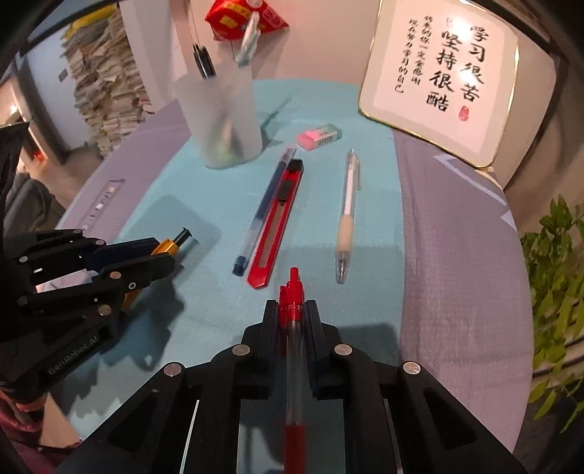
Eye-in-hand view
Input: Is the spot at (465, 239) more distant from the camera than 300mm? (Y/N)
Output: N
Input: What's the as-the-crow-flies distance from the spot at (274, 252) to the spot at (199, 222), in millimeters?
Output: About 72mm apart.
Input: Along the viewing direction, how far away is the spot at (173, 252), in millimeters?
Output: Somewhere near 144mm.
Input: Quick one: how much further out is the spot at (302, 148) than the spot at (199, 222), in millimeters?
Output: 40mm behind.
